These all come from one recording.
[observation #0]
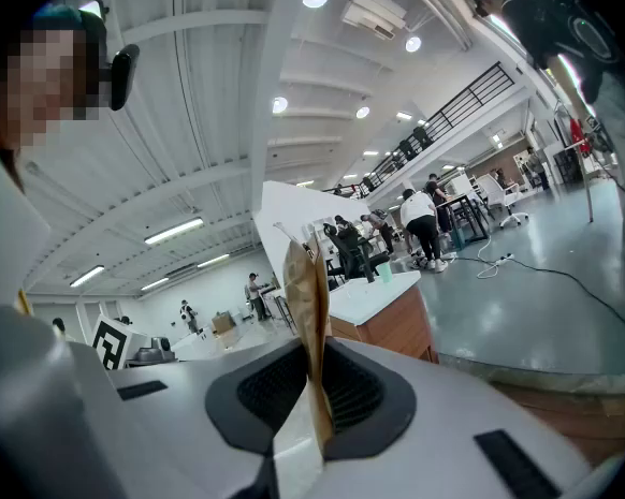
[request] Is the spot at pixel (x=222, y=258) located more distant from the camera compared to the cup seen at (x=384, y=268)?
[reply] yes
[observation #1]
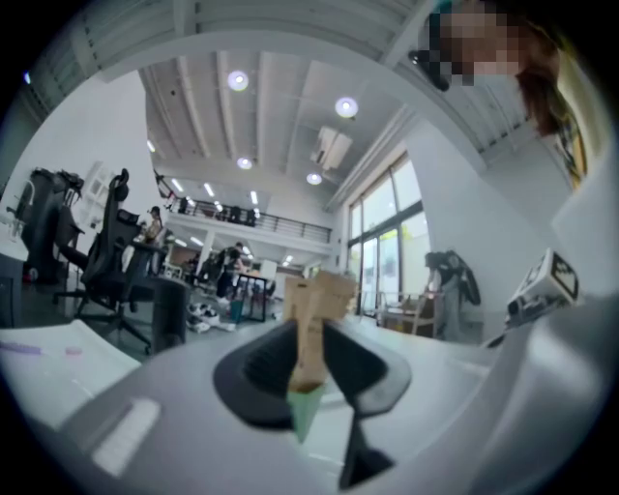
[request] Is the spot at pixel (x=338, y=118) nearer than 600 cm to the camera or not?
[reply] yes
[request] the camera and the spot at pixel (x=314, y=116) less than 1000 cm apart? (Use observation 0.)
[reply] yes
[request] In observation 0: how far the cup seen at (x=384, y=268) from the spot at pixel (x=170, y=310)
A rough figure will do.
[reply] Approximately 702 cm.
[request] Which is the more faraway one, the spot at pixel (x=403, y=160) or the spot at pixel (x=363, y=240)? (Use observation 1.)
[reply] Farther: the spot at pixel (x=363, y=240)
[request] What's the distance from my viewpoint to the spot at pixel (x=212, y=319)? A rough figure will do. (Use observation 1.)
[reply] 142 cm from the camera.
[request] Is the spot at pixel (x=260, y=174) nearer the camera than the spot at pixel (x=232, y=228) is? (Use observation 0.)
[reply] yes
